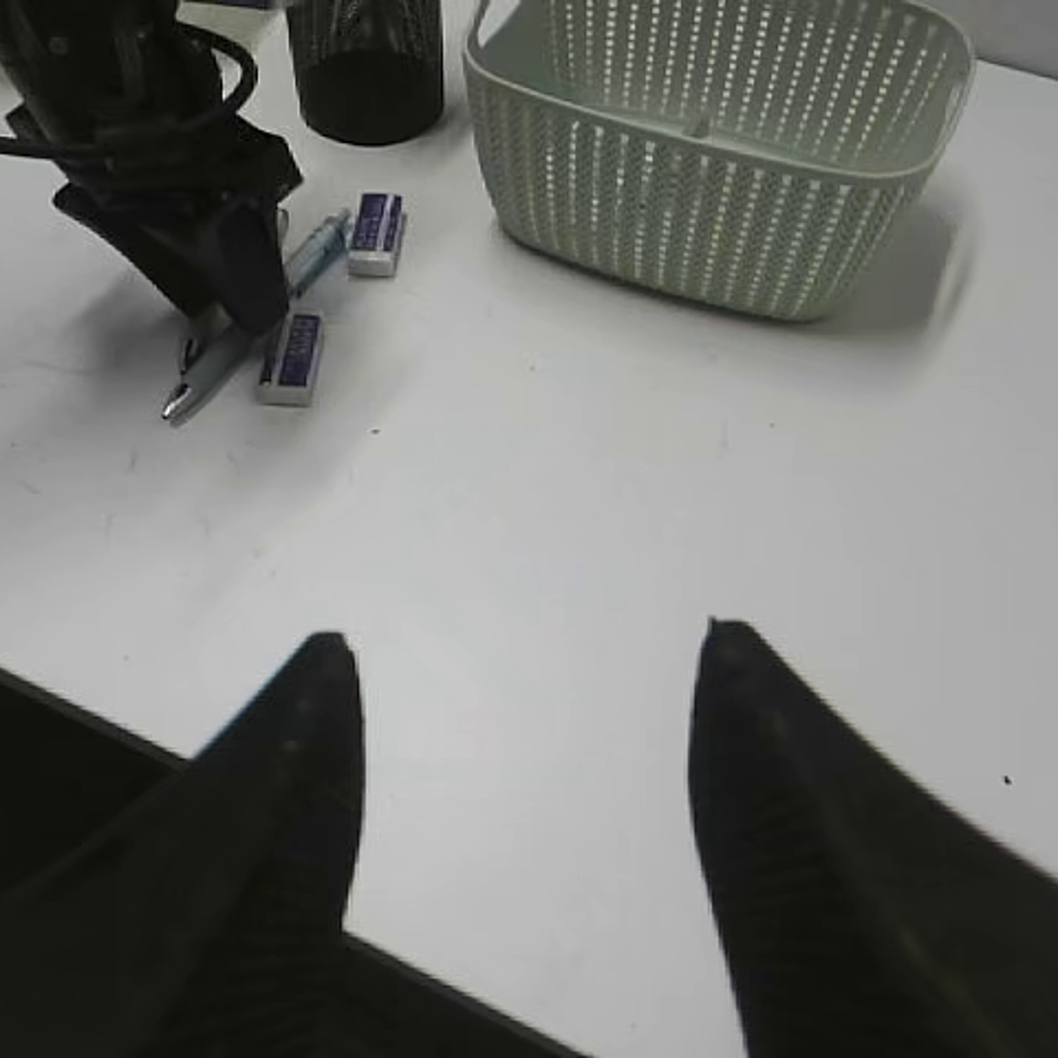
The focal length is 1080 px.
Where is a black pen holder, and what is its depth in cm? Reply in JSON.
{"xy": [366, 67], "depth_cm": 53.3}
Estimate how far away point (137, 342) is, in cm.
46.9
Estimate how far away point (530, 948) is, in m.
0.323
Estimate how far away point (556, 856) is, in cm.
33.9
